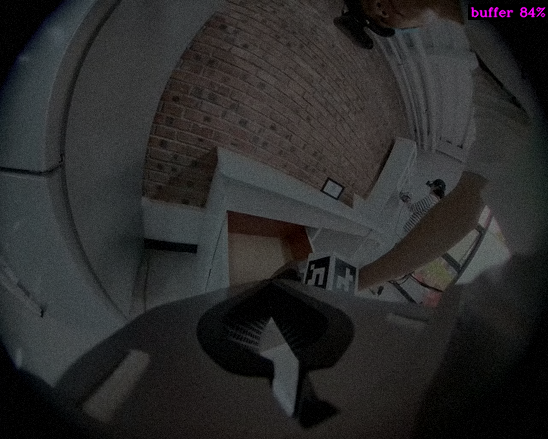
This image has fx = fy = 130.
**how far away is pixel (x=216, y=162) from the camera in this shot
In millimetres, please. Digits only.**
665

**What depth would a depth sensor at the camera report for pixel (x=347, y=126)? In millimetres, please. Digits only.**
875

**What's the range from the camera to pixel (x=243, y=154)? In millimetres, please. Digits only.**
706

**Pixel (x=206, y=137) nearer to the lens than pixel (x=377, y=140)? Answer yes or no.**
Yes

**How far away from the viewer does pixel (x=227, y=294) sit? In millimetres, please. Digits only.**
81

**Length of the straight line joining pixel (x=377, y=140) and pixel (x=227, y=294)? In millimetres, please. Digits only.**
1884

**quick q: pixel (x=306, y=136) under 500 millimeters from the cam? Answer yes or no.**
No

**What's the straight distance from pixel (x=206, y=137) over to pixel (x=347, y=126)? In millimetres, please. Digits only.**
1087

